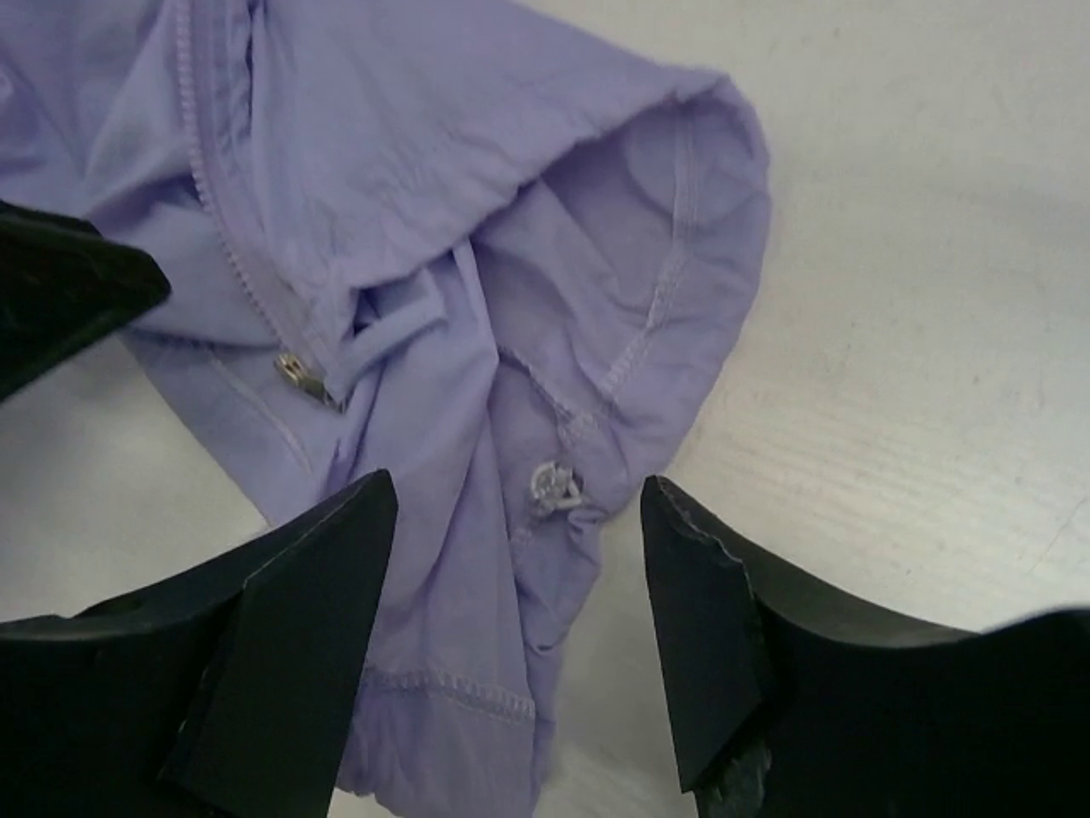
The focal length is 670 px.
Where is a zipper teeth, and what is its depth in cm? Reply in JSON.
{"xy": [188, 86], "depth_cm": 20.4}
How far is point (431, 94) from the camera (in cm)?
18.4
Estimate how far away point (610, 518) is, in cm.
18.6
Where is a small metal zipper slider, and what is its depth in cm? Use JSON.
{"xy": [293, 370], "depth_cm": 21.6}
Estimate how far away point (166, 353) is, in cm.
23.7
